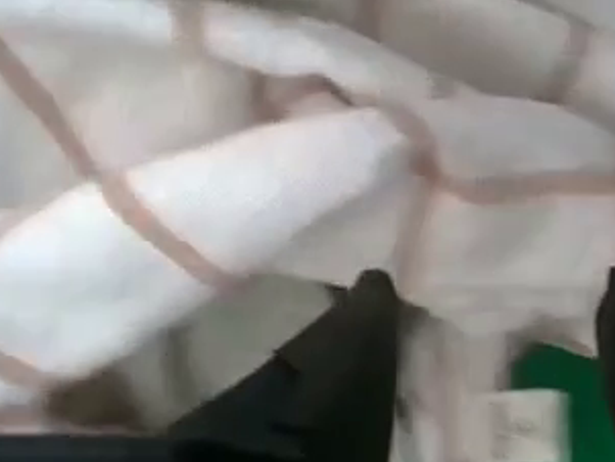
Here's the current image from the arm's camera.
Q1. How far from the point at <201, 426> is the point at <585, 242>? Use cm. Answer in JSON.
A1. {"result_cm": 13.1}

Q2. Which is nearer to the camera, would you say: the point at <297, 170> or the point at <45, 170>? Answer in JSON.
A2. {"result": "point at <297, 170>"}

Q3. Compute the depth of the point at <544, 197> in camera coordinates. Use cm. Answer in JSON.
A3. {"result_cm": 16.2}

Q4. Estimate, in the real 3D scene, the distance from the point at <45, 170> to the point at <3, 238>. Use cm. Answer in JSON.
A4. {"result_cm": 2.5}

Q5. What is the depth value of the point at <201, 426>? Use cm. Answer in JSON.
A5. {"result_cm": 6.5}

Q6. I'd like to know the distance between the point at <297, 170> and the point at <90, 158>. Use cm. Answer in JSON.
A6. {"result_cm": 5.7}

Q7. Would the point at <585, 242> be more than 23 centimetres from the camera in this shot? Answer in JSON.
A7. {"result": false}

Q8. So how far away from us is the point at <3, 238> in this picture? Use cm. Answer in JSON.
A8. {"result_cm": 16.1}

